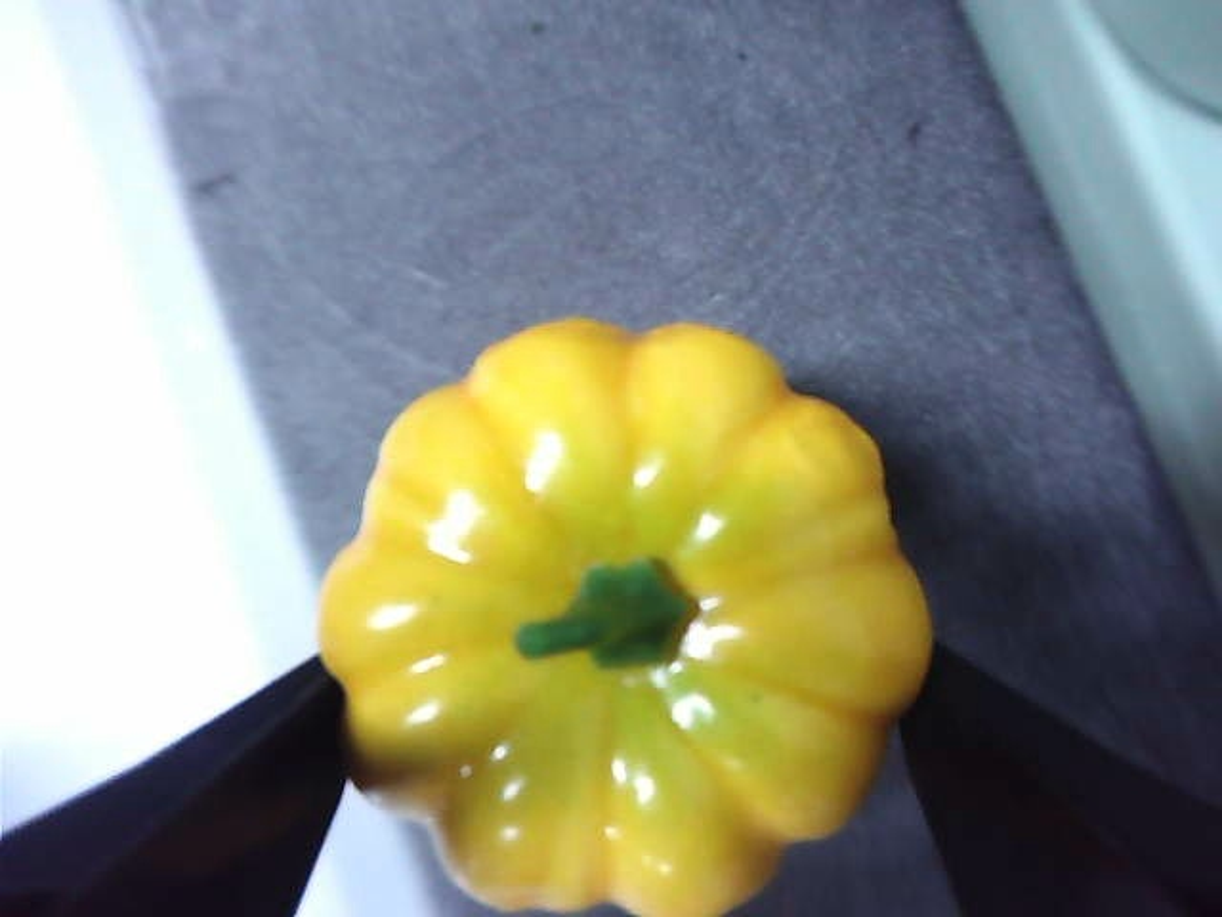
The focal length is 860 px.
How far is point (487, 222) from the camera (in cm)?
17.2
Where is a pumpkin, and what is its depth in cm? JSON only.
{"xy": [623, 610], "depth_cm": 9.3}
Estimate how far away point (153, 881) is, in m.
0.08
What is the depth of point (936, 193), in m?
0.16
